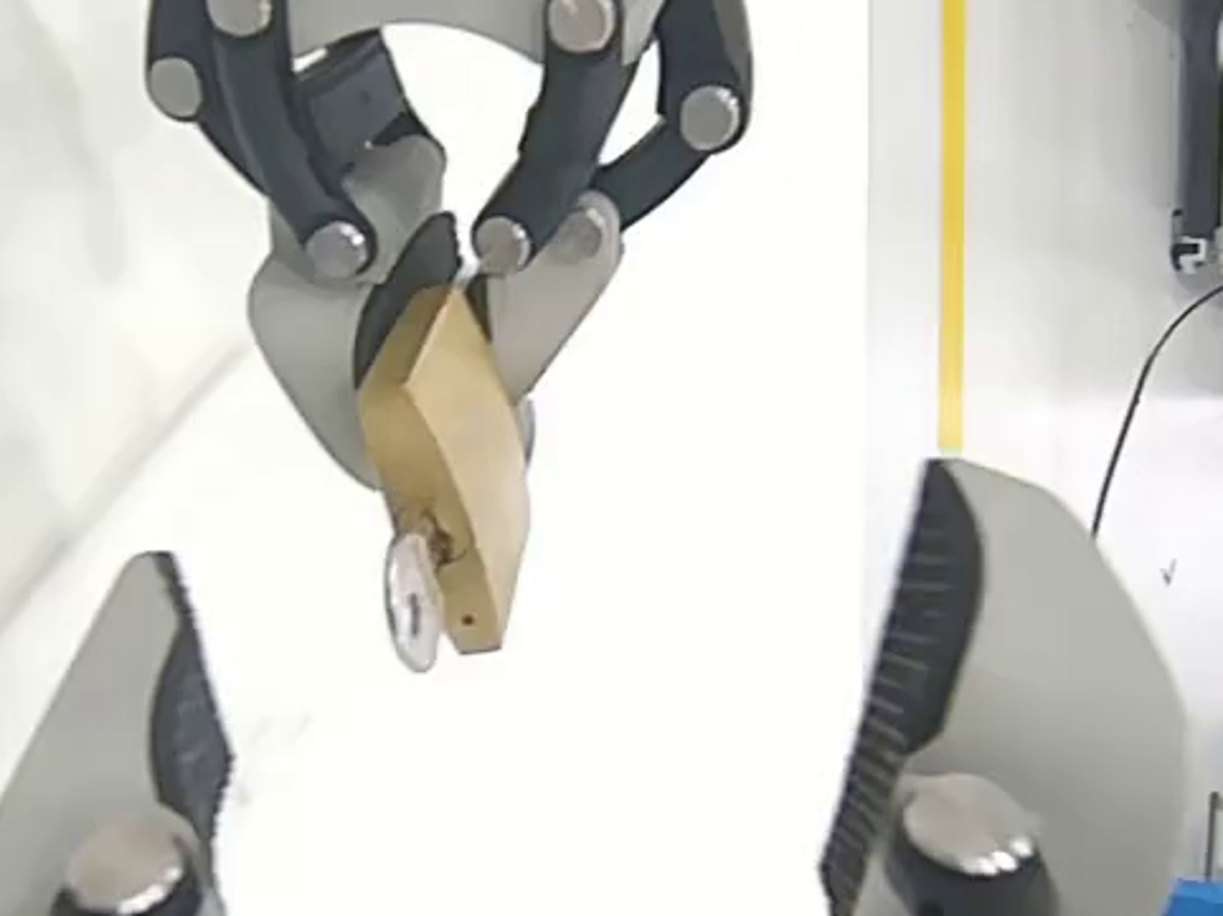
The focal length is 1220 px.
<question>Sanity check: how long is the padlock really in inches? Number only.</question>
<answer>1.8</answer>
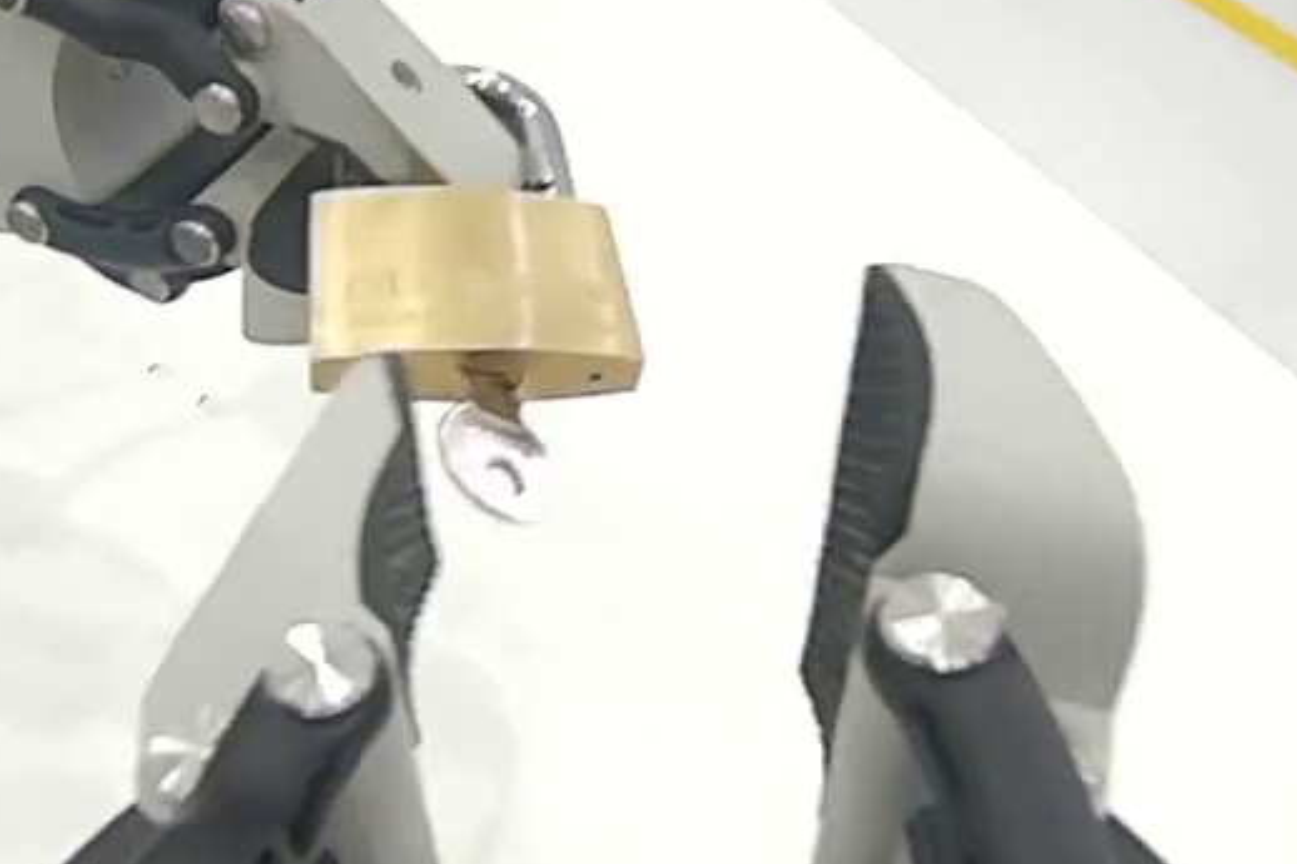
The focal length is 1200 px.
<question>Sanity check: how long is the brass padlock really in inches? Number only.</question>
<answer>1.9</answer>
